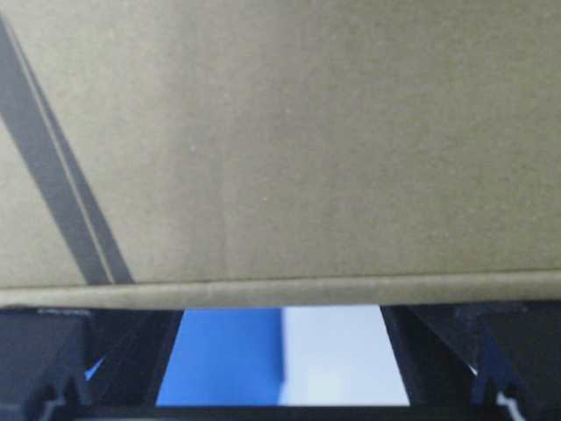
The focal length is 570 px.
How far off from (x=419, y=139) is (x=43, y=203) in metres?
0.058

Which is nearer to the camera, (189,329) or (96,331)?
(96,331)

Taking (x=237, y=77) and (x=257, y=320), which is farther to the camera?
(x=257, y=320)

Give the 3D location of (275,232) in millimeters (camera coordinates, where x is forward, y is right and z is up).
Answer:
(90, 0, -2)

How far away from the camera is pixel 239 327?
12.30 inches

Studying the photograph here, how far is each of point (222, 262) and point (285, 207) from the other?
1.5 cm

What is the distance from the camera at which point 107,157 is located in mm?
85

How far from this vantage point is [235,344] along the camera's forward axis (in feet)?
1.031

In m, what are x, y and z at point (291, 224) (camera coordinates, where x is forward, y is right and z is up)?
(0.089, 0.002, -0.001)

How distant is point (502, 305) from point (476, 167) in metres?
0.025

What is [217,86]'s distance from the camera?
0.079 m

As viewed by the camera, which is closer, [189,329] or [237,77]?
[237,77]

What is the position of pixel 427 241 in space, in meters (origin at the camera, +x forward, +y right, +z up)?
(0.090, 0.024, -0.004)

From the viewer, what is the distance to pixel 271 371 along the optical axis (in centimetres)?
33.0

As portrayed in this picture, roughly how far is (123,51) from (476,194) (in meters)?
0.055

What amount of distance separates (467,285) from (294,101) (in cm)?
4.1

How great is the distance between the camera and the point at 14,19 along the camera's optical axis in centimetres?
7.5

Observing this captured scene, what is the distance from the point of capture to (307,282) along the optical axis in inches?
3.69

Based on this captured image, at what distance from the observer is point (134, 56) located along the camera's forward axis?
7.7 centimetres

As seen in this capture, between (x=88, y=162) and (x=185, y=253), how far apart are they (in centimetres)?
2.1

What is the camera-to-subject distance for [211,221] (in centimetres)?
9.0
